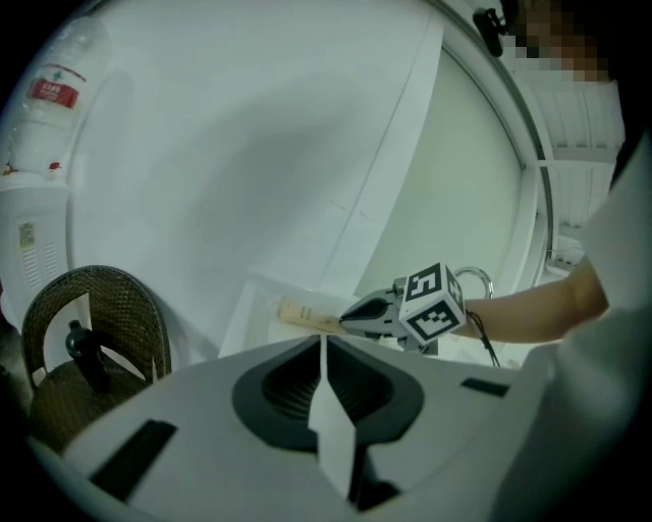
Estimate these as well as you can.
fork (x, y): Not in the image.
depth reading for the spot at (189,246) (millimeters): 269
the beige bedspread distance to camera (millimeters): No beige bedspread in this image.
